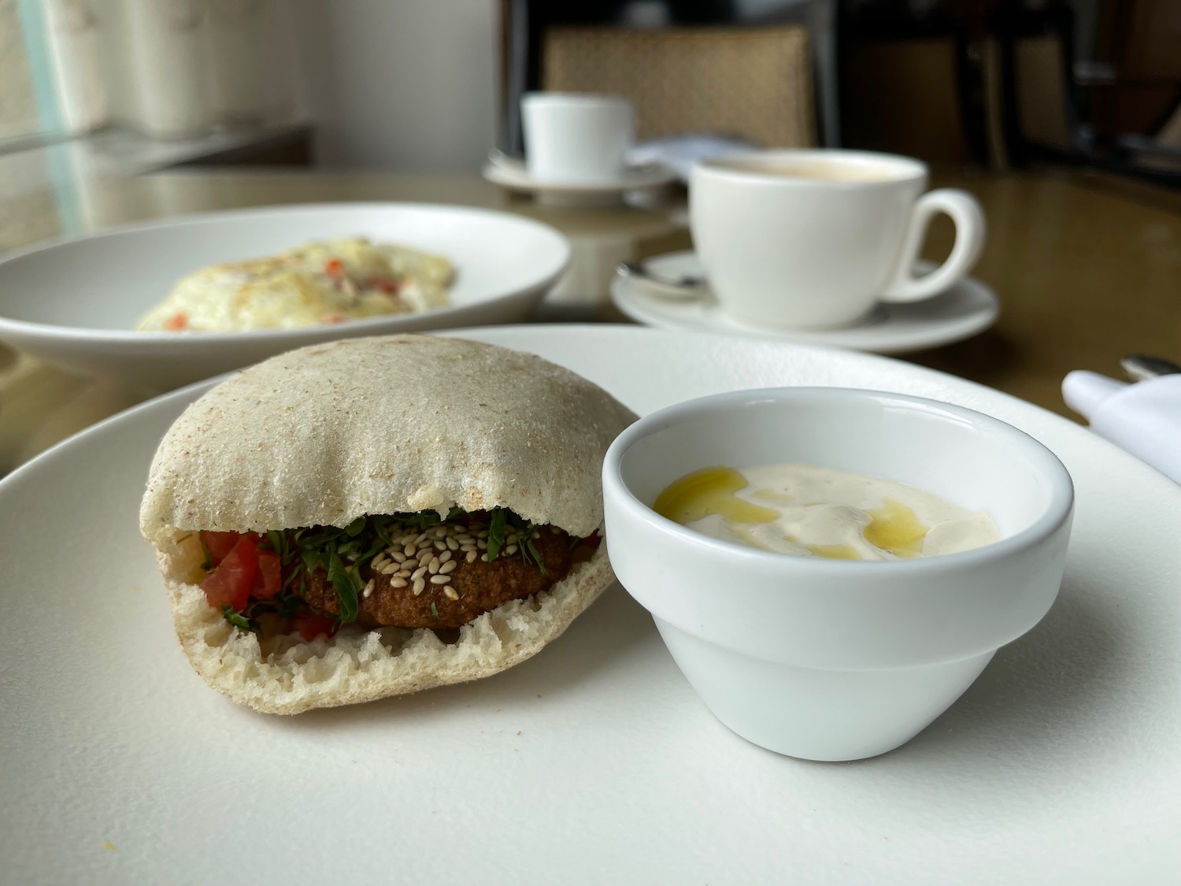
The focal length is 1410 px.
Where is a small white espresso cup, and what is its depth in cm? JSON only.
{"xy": [823, 233], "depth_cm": 45.3}
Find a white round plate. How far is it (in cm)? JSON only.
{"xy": [866, 337], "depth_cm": 45.9}
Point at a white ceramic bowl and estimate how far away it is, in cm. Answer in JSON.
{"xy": [838, 611], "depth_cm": 27.0}
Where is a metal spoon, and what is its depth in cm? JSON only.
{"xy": [664, 283], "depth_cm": 49.5}
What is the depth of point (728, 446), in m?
0.319
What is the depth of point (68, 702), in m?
0.298
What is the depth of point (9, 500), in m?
0.324
